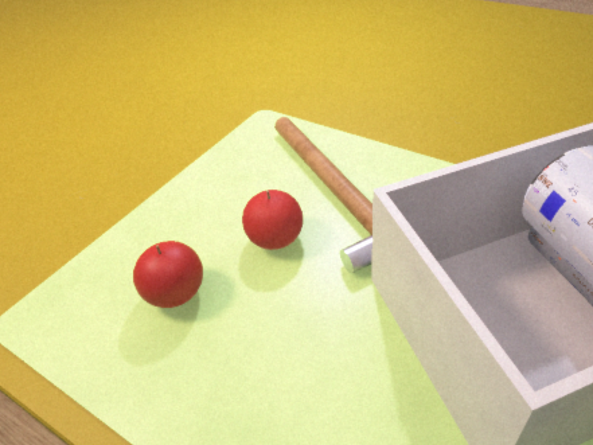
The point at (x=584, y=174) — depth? I'd say 36.1 cm.
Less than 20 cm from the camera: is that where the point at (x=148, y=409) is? No.
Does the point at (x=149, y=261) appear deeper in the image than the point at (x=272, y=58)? No.
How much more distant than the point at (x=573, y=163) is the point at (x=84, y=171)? Close to 29.4 cm.
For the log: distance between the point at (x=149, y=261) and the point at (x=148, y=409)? It's about 12.4 cm.
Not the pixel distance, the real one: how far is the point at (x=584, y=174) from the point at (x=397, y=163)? It comes to 27.0 cm.
